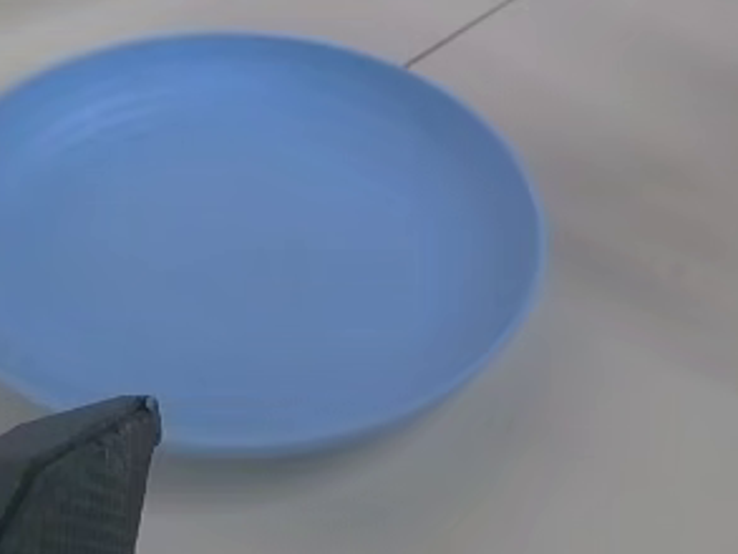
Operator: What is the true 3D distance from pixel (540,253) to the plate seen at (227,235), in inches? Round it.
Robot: 4 inches
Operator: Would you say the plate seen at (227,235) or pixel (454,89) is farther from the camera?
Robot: Pixel (454,89)
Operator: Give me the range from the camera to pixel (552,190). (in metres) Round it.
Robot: 0.36 metres
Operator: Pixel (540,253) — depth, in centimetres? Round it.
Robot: 30 centimetres
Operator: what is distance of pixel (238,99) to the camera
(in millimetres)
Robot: 373 millimetres
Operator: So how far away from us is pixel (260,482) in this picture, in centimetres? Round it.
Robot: 26 centimetres
